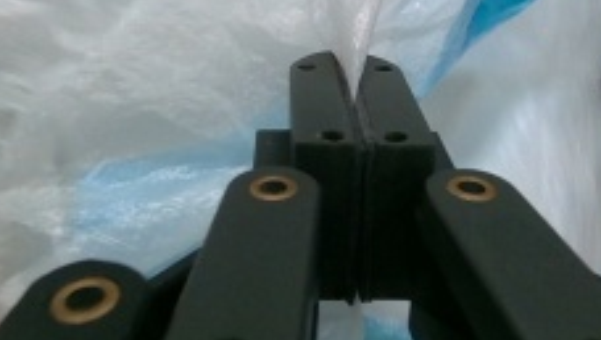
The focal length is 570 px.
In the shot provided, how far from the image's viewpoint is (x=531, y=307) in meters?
0.058

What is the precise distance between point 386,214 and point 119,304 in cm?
4.1

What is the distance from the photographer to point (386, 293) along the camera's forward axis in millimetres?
91

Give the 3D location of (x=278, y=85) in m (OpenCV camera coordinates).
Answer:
(-0.006, -0.022, 0.148)

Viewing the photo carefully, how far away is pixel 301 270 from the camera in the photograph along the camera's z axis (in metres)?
0.062

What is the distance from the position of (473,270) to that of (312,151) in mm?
29

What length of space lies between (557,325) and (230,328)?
3.1cm

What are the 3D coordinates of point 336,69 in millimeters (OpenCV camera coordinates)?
(7, -20, 111)

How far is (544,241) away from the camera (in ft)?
0.215

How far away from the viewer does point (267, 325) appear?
2.23 inches

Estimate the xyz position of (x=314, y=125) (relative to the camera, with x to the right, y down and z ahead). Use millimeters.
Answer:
(2, -7, 87)

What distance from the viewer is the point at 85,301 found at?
0.203ft

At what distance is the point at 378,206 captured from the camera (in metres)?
0.084

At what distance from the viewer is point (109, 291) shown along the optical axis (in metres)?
0.061

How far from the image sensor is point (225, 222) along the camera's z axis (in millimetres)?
68
